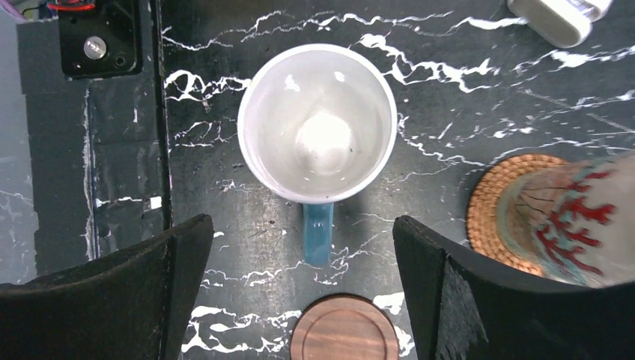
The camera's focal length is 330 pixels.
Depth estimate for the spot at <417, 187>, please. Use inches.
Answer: It's about 10.6 inches away.
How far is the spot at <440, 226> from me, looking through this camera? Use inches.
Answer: Depth: 10.6 inches.
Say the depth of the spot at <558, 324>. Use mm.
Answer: It's about 51 millimetres away.
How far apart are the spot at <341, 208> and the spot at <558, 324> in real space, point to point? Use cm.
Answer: 22.3 centimetres
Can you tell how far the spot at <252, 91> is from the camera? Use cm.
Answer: About 16.6 centimetres.
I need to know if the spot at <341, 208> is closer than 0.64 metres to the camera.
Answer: Yes
